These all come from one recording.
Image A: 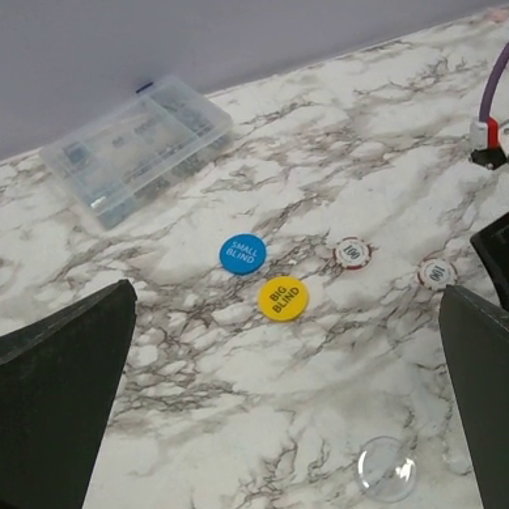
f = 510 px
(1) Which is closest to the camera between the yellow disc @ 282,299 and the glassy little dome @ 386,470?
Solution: the glassy little dome
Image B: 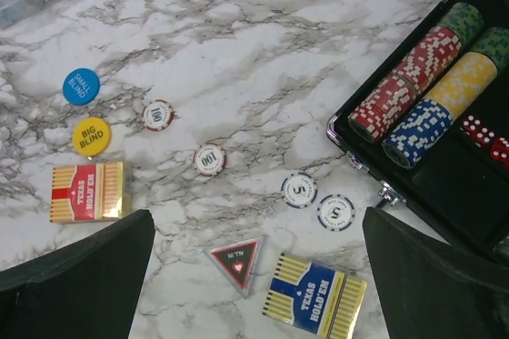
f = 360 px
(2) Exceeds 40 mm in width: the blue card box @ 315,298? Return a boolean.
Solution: true
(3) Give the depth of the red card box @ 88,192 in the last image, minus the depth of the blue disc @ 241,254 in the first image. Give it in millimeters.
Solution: -138 mm
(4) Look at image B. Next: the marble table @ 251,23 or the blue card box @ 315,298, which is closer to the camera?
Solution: the blue card box
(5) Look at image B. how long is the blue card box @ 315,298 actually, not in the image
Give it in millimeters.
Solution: 90 mm
